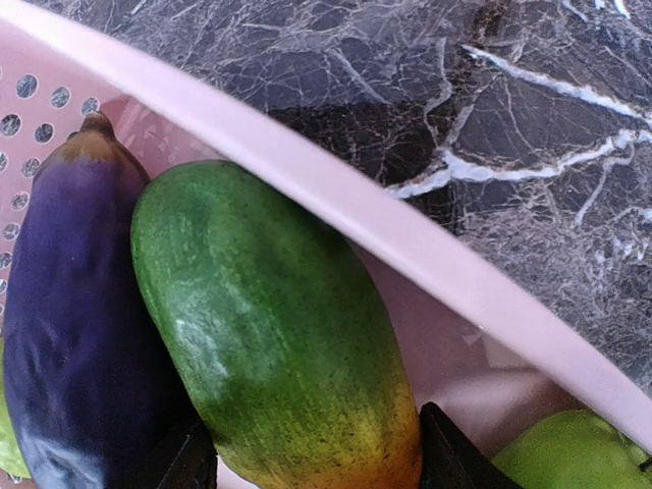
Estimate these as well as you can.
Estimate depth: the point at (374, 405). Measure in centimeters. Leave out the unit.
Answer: 7.3
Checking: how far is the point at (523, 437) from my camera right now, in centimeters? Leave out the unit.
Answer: 8.8
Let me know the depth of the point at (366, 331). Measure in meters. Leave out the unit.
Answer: 0.079
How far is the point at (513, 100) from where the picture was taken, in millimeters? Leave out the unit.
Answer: 105
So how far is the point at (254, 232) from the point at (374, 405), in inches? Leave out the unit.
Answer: 1.9
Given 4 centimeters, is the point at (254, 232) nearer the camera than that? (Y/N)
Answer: N
